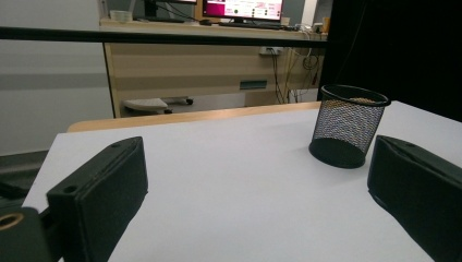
length the cup at (352, 108) please
Measure in centimetres. Leave out the unit. 12.5
